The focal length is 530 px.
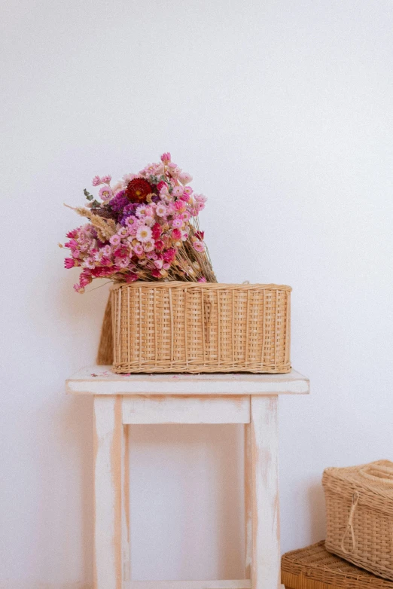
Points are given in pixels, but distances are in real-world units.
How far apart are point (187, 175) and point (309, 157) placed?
57 cm

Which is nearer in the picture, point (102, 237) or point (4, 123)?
point (102, 237)

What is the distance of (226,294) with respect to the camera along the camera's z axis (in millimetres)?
1129

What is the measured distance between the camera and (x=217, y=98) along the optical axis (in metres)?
1.58

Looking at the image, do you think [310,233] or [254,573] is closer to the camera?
[254,573]

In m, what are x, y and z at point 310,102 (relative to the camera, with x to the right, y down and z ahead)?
(0.34, -0.58, 1.58)

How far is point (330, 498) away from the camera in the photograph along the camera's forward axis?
4.44 feet

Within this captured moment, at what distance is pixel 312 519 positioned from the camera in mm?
1509

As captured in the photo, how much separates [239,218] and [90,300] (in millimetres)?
496

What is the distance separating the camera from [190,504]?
149 centimetres

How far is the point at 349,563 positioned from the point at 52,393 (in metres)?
0.90

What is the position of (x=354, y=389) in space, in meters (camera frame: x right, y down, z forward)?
(0.46, 0.28, 1.54)

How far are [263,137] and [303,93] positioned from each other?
0.60ft

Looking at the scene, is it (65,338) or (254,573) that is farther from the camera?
(65,338)

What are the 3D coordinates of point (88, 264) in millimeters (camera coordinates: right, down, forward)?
(-225, -62, 1095)

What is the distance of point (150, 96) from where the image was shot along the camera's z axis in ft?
5.15

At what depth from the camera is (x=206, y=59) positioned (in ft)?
5.18

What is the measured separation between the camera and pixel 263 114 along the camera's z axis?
1.58m

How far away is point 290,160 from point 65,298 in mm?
778

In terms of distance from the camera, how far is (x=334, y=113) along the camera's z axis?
1.59 meters

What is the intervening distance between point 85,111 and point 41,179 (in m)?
0.24
